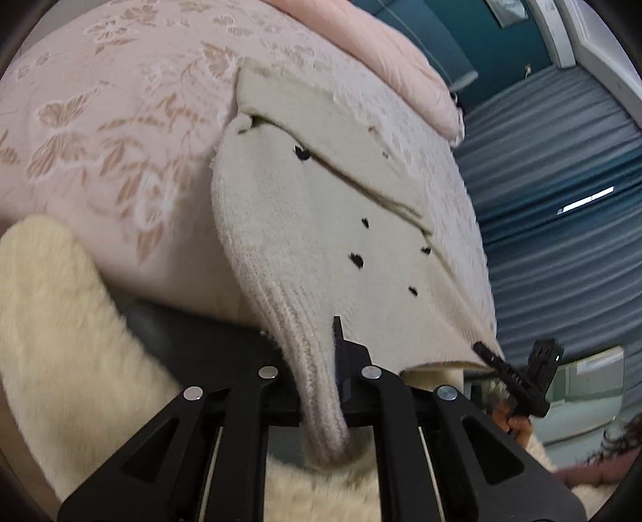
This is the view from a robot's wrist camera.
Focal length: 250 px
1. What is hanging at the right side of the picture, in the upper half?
It is a blue-grey curtain with folds.
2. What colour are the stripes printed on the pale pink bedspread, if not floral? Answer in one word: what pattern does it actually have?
Floral
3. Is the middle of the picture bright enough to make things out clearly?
Yes, the middle of the picture is lit well enough to see clearly.
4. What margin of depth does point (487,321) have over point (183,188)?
63.4 cm.
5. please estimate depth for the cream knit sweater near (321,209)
29.9 cm.
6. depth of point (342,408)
6.8 cm.
